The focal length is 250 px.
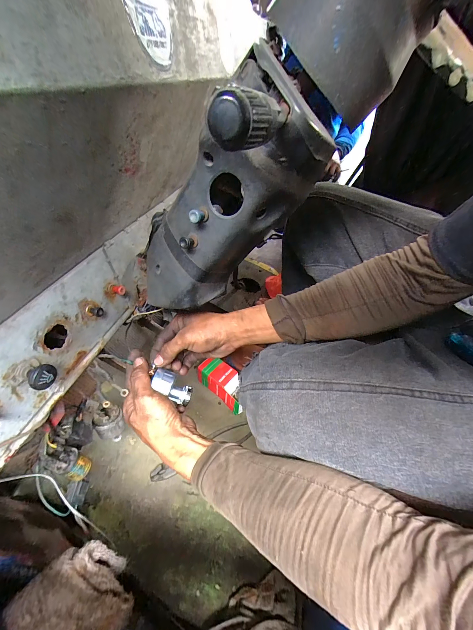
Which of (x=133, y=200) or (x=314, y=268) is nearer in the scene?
(x=133, y=200)

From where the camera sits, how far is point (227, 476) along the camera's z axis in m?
0.252

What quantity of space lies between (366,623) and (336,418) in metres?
0.125

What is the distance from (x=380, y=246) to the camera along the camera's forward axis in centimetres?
39.8

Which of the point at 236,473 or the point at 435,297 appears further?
the point at 435,297

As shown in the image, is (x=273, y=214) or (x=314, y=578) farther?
(x=273, y=214)

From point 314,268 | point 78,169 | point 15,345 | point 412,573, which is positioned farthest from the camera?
point 314,268

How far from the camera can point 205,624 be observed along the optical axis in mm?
403

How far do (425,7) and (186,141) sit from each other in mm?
322

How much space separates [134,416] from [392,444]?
282mm

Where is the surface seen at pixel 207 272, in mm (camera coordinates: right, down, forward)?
(-34, -51, 299)

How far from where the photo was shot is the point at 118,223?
0.338 m

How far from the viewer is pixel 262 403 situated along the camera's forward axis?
0.874 ft

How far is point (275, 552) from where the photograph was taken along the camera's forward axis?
20.1cm

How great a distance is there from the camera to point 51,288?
27.2 cm

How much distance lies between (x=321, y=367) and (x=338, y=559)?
0.473 feet

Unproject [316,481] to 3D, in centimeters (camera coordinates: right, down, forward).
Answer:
(7.1, 14.8, 22.3)

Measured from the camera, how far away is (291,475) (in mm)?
232

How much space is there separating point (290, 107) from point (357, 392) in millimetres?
240

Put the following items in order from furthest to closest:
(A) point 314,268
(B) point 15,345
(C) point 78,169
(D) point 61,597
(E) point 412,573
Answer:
(A) point 314,268
(D) point 61,597
(B) point 15,345
(C) point 78,169
(E) point 412,573

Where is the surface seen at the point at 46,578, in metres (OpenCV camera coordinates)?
(-0.209, 0.290, 0.276)

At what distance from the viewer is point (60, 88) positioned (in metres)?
0.162

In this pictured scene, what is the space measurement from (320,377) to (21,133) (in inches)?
11.49
